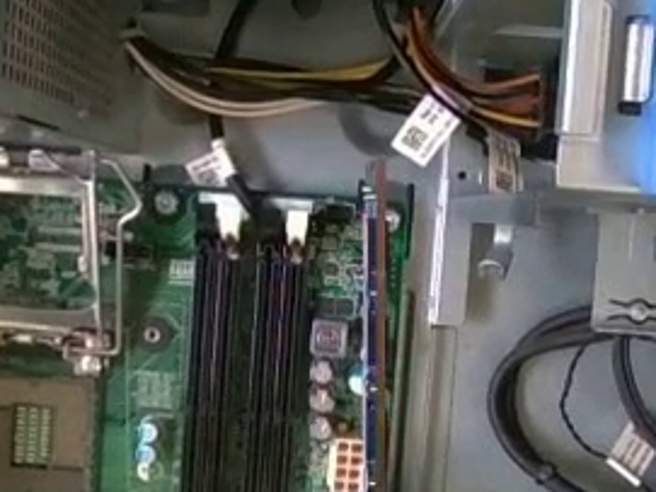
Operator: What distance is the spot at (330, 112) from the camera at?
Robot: 12.7 inches or so.
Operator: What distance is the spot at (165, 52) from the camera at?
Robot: 11.8 inches or so.
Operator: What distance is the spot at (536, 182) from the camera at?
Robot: 11.9 inches or so.
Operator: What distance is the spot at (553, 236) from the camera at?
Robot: 12.9 inches or so.
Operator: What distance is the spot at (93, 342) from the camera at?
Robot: 12.2 inches or so.
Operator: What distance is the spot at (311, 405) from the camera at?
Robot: 12.2 inches or so.
